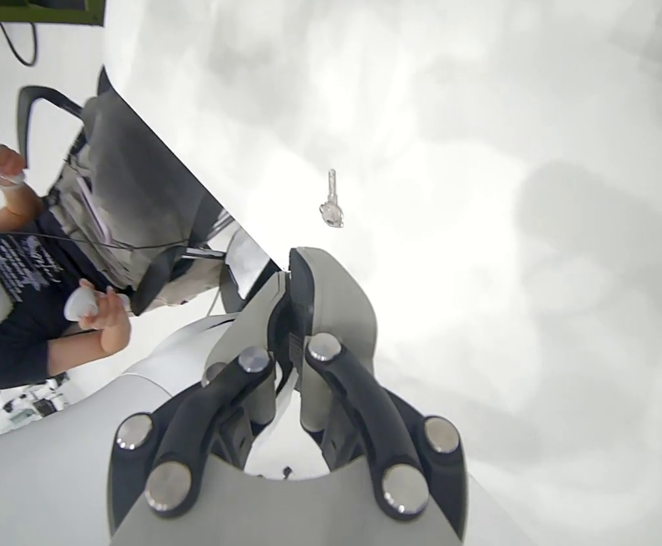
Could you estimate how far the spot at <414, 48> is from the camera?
The camera is 24.9 cm from the spot at <414, 48>.
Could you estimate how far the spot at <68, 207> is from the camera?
The camera is 67.7 cm from the spot at <68, 207>.
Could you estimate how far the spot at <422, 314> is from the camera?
The camera is 35.3 cm from the spot at <422, 314>.
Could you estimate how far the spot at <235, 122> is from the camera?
The camera is 36.6 cm from the spot at <235, 122>.
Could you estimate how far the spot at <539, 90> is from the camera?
The camera is 22.4 cm from the spot at <539, 90>.
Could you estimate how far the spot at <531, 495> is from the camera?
The camera is 37.9 cm from the spot at <531, 495>.
